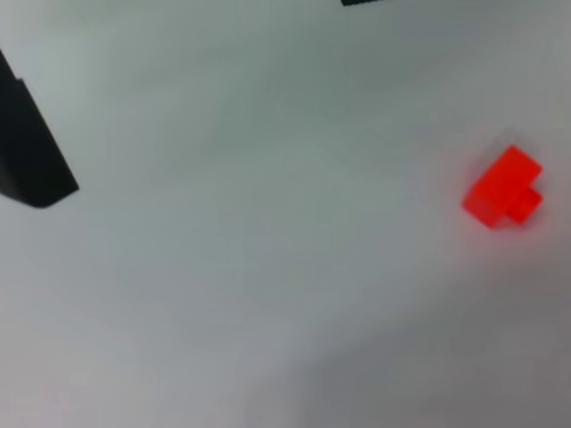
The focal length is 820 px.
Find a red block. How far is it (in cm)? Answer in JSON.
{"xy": [503, 188], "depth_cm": 19.8}
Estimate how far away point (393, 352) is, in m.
0.20
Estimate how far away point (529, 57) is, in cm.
22.5
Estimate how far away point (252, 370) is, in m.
0.20
